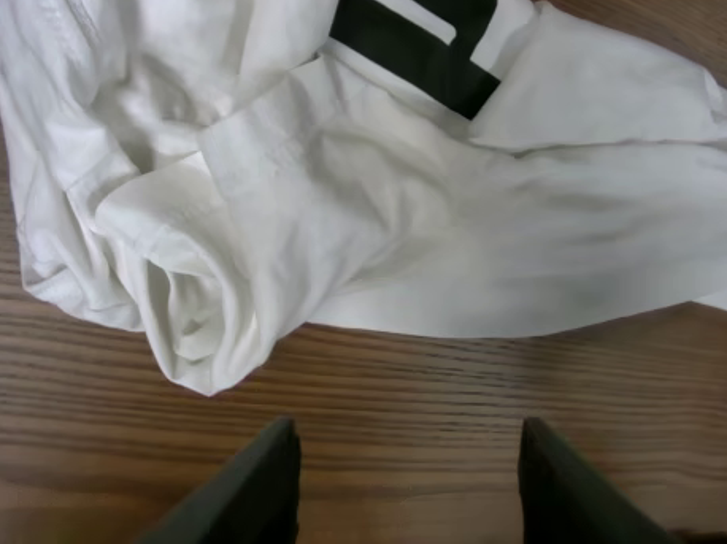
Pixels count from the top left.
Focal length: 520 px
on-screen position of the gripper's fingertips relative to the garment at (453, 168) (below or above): Below.
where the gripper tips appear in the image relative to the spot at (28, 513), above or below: Above.
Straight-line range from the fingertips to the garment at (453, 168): 151 millimetres.
